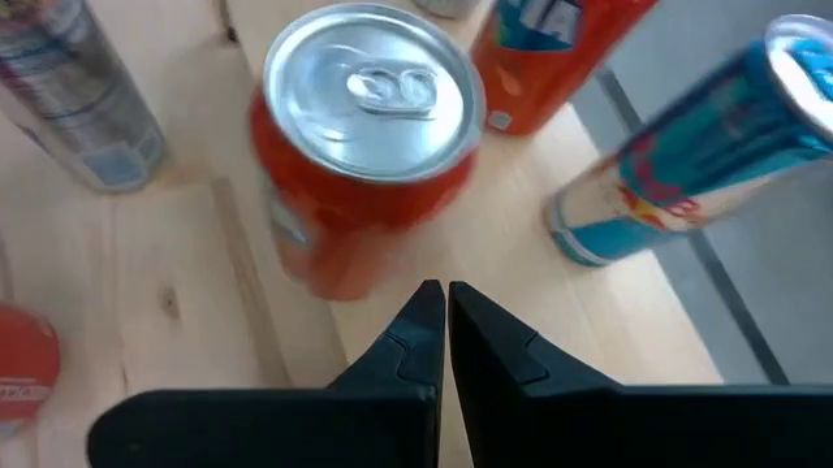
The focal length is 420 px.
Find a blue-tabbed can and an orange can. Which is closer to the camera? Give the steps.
Blue-tabbed can: pixel (745, 129), depth ≈ 13.9 cm
Orange can: pixel (544, 40), depth ≈ 19.2 cm
Comparison: 13.9 < 19.2
Closer to the camera: blue-tabbed can
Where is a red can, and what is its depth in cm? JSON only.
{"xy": [368, 108], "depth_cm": 9.9}
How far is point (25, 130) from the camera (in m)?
0.185
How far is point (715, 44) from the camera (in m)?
1.833
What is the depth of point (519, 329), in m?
0.077
